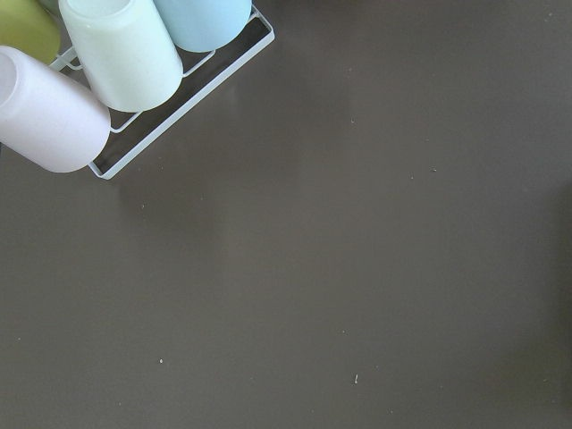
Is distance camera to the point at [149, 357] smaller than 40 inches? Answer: yes
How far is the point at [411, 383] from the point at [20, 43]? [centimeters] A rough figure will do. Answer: Around 45 centimeters, point to point.
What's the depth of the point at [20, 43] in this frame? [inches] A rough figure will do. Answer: I'd estimate 14 inches.
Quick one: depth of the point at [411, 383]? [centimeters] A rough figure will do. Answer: 38 centimeters from the camera.
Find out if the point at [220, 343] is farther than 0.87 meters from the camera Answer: no
